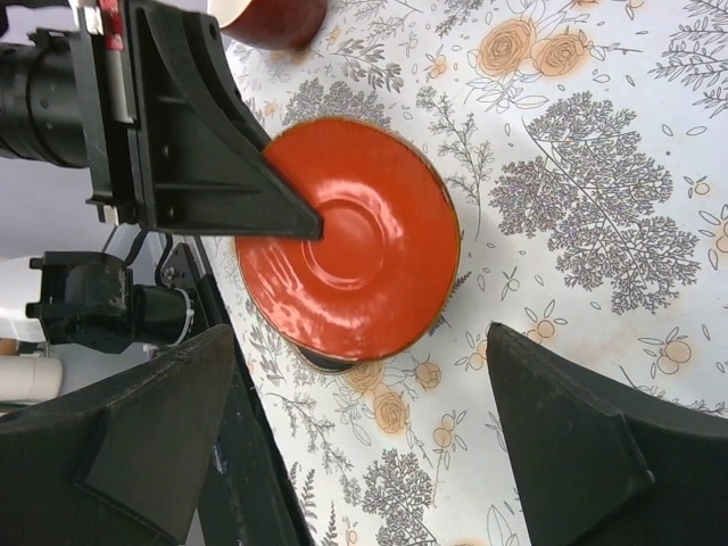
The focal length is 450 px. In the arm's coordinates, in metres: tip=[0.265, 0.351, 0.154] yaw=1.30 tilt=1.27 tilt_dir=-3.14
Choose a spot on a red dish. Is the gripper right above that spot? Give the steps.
Red dish: pixel (355, 295)
Spot straight below the gripper: (524, 366)
Gap right in the image ≈ -0.046 m
Gap up in the image ≈ 0.031 m
Image right, in the arm's axes = (cos(yaw), sin(yaw)) = (cos(1.30), sin(1.30)) = (0.267, 0.964)
Image up, in the arm's axes = (-sin(yaw), cos(yaw)) = (-0.964, 0.267)
Move = gap right × image right + gap up × image up = -0.046 × (0.267, 0.964) + 0.031 × (-0.964, 0.267) = (-0.042, -0.036) m
Target = tip + move = (0.265, 0.351) + (-0.042, -0.036) = (0.223, 0.315) m
Distance to move = √((-0.042)² + (-0.036)²) = 0.055 m
Lined up (within 0.02 m)? 0.055 ≥ 0.02, so no
